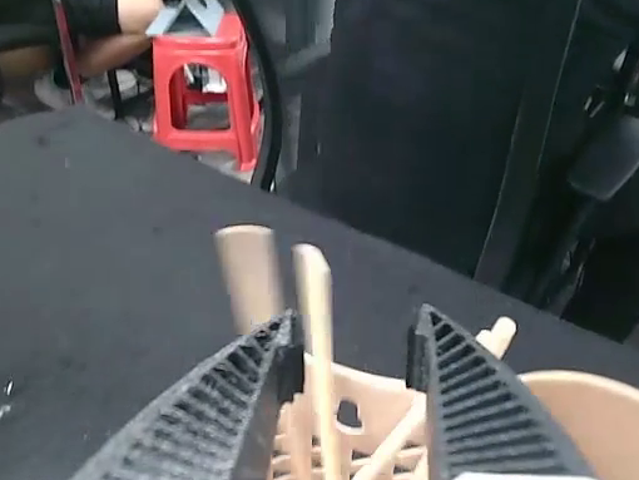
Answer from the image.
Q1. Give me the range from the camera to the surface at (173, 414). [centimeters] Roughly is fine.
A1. approx. 10 centimeters

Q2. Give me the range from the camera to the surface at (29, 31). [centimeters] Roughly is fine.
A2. approx. 155 centimeters

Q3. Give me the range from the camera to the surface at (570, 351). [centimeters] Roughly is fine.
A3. approx. 37 centimeters

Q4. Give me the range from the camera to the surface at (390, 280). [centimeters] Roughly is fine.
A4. approx. 41 centimeters

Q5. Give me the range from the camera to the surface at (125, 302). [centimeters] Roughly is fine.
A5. approx. 39 centimeters

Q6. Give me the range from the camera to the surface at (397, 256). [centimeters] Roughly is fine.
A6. approx. 43 centimeters

